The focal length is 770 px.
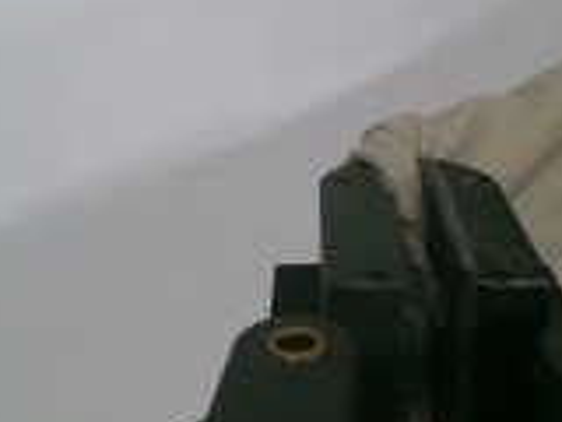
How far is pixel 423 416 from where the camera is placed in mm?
95

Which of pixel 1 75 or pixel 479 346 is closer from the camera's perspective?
pixel 479 346

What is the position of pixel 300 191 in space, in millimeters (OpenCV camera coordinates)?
(5, -5, 204)

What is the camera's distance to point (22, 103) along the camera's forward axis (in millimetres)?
199

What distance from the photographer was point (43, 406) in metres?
0.159

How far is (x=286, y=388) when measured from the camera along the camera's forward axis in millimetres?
67

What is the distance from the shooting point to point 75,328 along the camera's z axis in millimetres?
169

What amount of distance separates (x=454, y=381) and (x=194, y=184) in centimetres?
12.3

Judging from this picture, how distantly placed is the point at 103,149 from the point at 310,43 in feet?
0.250

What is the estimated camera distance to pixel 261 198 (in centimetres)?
20.0

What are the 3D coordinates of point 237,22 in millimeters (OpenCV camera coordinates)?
(-13, -57, 234)

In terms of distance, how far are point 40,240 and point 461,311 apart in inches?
4.79

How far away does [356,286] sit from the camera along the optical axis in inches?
3.16

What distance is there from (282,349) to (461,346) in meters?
0.022

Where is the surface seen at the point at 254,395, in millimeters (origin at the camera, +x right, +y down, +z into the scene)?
(-2, 16, 66)

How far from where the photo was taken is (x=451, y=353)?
0.282ft

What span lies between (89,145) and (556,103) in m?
0.113

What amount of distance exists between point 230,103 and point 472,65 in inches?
3.44

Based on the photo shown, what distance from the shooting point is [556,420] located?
6.6cm
